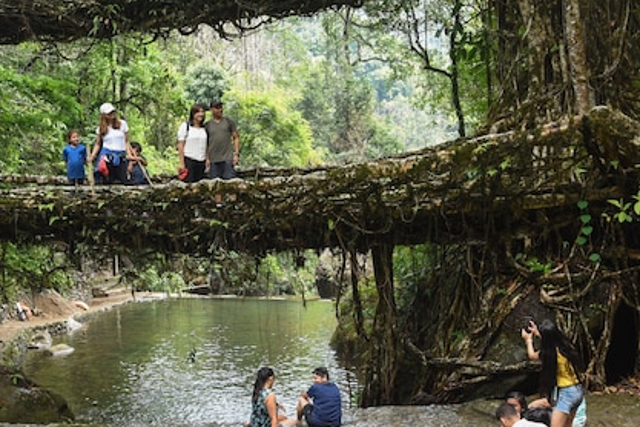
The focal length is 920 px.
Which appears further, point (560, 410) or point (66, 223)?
point (66, 223)

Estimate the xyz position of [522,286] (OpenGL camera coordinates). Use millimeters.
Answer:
(2363, -865, -11462)

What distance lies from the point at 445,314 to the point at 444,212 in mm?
1853

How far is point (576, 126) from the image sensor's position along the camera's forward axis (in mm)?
10568

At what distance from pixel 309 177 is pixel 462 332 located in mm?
2853

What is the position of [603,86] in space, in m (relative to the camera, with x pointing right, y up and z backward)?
(3.18, 1.45, -11.07)

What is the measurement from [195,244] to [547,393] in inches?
201

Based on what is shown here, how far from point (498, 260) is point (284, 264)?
2537cm

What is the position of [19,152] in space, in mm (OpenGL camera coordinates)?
(-5848, 1182, -17336)

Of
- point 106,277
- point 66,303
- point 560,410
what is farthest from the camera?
point 106,277

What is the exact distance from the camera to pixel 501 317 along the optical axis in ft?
37.9

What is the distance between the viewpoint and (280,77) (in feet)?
159

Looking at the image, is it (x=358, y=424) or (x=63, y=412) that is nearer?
(x=358, y=424)

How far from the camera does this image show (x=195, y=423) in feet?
38.7

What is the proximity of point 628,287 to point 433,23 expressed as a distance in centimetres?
832

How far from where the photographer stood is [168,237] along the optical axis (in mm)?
11564

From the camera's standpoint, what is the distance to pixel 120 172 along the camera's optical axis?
12.7 m

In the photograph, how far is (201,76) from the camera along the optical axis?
3618 centimetres

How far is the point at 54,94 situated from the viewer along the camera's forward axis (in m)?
17.9

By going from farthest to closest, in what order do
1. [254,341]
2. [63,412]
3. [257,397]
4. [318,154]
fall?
[318,154] > [254,341] > [63,412] > [257,397]

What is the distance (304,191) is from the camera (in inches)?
439

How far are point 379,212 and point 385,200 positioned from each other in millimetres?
193

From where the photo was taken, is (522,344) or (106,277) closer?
(522,344)
